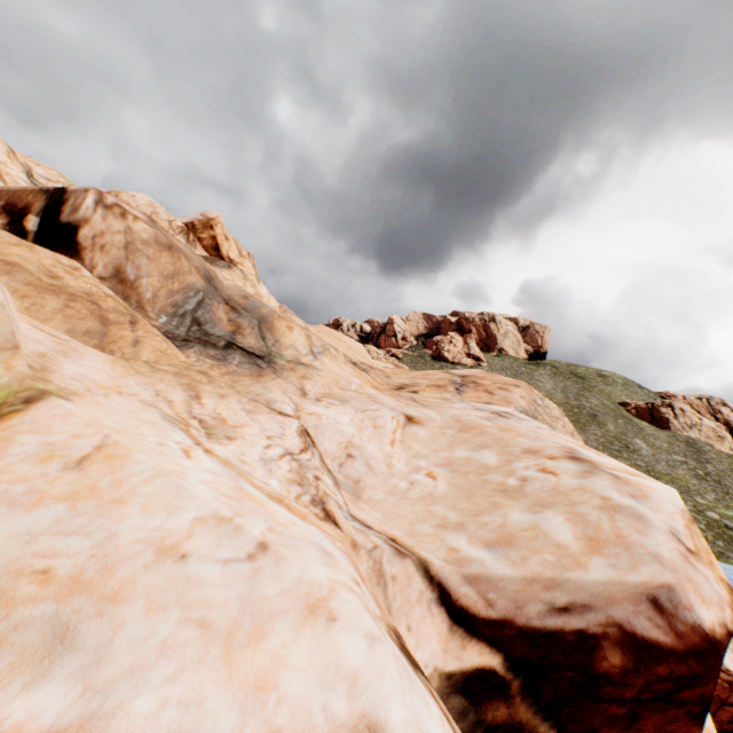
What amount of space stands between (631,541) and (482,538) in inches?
91.1

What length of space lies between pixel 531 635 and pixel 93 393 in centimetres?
738

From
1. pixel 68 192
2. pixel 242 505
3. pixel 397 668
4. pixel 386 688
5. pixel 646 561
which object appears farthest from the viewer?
pixel 68 192

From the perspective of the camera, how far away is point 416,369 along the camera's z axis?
79.3 m

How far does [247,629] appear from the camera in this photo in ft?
8.70

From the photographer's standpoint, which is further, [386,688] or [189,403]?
[189,403]

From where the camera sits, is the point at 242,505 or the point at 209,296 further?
the point at 209,296

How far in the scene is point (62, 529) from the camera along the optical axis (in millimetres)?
3184

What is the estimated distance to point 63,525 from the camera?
10.6ft

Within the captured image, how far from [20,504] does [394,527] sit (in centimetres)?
533

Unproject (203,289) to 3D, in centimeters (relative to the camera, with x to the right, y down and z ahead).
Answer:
(-503, -238, 1129)

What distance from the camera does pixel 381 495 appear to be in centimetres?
783

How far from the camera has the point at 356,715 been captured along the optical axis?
2.59 m

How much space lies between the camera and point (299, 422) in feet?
27.8

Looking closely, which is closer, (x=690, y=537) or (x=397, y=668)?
(x=397, y=668)

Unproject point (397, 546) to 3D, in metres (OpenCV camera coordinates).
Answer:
(0.50, 2.86, 5.80)

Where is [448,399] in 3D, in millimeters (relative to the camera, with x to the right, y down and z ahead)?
(3098, 1235, 13867)

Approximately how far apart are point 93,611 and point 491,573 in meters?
5.20

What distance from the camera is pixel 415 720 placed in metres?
2.75

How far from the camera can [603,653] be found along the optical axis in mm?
4984

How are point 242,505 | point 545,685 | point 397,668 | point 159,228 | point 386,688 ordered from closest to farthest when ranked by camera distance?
1. point 386,688
2. point 397,668
3. point 242,505
4. point 545,685
5. point 159,228

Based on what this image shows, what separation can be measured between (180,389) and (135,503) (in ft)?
15.5

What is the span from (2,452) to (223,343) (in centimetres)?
715
